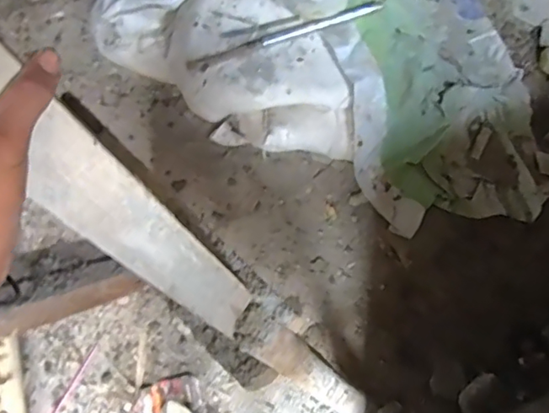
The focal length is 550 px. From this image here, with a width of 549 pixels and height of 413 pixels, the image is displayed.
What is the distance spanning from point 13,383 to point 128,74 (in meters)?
0.89

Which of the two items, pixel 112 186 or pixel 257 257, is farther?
pixel 257 257

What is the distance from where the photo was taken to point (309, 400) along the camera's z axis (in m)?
1.31

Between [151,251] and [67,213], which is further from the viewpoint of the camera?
[151,251]

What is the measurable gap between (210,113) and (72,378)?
0.74 meters

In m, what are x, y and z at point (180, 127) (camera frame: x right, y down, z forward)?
(-0.271, -0.229, 1.569)

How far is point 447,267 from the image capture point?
1.35 meters

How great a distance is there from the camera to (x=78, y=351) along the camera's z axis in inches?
54.65

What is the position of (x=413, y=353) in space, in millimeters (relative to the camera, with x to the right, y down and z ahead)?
(327, 340, 1311)

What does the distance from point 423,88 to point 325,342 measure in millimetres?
699

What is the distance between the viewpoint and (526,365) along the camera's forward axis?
126.6 cm

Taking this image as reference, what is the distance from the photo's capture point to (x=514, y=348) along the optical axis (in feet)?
4.19

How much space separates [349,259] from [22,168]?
1140 mm

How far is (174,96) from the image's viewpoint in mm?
1595

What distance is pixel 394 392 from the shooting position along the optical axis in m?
1.28

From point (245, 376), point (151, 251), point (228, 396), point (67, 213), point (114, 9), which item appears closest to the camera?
point (67, 213)

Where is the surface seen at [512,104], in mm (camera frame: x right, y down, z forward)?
(667, -285, 1495)

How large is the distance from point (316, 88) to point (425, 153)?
1.183 feet

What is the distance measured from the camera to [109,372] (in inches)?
54.21

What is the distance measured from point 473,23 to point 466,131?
401 millimetres

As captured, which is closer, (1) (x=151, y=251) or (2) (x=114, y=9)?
(1) (x=151, y=251)

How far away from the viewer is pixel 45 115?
33.5 centimetres

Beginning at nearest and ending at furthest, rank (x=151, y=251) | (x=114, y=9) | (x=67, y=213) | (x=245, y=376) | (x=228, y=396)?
(x=67, y=213) → (x=151, y=251) → (x=245, y=376) → (x=228, y=396) → (x=114, y=9)
